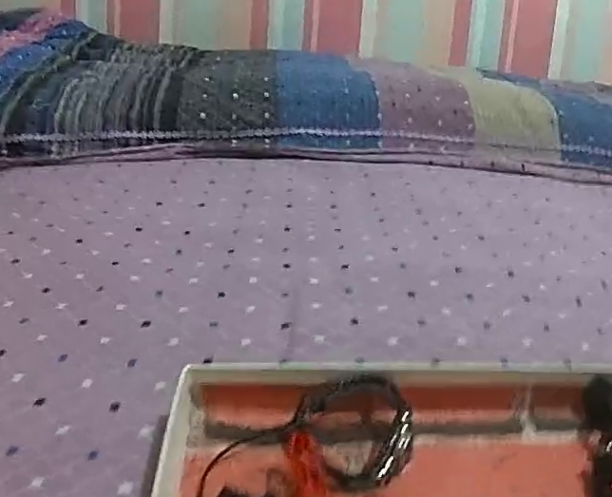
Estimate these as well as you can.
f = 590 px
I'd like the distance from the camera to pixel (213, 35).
It's roughly 151.9 centimeters from the lens.
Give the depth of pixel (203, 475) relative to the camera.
The camera is 28.6 centimeters from pixel (203, 475).
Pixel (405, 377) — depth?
33.7 centimeters, roughly.
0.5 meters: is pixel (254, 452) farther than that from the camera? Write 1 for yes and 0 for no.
0
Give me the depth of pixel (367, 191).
About 79.2 centimeters from the camera.
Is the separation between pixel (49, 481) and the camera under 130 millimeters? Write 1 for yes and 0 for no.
0
